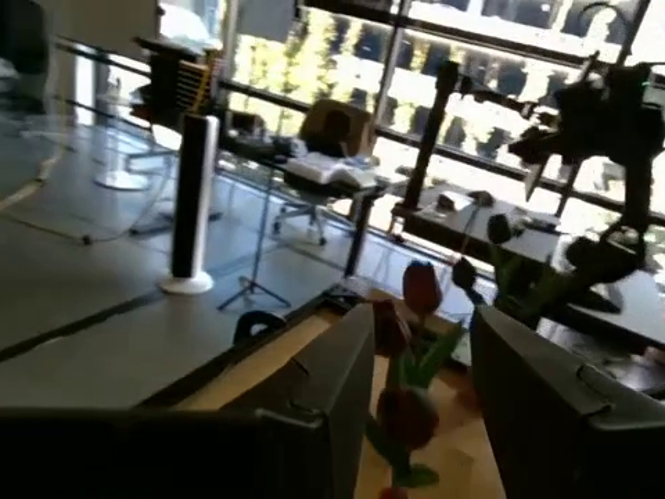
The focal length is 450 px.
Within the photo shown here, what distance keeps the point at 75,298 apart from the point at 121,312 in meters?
0.231

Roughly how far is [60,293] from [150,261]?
1.760ft

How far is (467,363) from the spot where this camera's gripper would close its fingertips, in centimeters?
79.9

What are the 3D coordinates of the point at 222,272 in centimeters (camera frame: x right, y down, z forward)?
(-64.8, 13.7, 275.4)

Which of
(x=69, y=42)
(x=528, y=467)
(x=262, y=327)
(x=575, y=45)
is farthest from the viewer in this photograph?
(x=69, y=42)

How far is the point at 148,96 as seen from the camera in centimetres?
260.4

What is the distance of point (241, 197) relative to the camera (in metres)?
4.072

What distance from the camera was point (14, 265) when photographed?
2.356 m

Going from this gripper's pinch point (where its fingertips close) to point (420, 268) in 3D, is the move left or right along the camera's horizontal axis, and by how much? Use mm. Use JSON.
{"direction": "right", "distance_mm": 56}

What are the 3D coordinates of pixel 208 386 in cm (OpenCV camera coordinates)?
(-17.6, 19.6, 65.9)

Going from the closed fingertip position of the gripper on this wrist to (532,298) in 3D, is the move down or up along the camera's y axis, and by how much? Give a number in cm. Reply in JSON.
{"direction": "down", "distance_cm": 7.0}

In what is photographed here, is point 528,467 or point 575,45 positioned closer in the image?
point 528,467

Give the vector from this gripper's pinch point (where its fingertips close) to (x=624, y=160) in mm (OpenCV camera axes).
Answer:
(398, -149, 496)

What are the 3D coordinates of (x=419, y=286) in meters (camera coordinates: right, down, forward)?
(0.073, 0.031, 0.371)

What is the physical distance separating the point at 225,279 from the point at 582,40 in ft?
9.111

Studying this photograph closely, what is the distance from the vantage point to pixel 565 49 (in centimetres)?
289.0

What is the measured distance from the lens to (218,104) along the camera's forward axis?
2398 mm

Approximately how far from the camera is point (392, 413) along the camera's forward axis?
0.891 feet

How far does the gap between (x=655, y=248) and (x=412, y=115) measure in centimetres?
202.3

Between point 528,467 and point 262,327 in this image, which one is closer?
point 528,467

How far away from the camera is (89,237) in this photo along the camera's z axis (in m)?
2.786

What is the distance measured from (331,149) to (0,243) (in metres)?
1.812

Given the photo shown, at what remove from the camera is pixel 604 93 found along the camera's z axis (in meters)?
0.616

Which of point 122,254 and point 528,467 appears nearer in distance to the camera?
point 528,467

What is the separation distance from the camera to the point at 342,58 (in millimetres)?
3618

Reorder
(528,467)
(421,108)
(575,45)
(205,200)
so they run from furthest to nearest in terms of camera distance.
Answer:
(421,108)
(575,45)
(205,200)
(528,467)

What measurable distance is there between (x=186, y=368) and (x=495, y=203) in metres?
1.391
